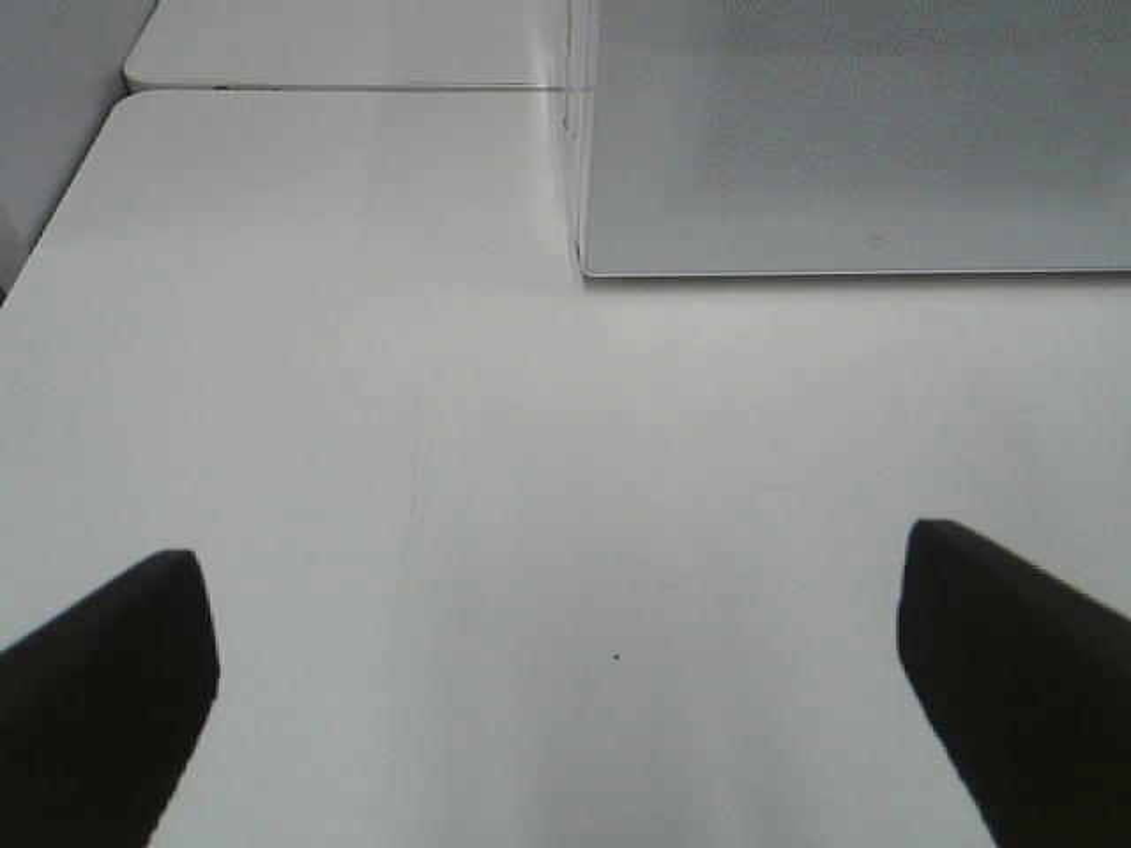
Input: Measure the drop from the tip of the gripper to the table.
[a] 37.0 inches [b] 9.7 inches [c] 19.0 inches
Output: [b] 9.7 inches
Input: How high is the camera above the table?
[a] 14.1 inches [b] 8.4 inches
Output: [a] 14.1 inches
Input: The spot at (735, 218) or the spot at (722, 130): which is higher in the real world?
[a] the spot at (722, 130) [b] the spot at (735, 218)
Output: [a] the spot at (722, 130)
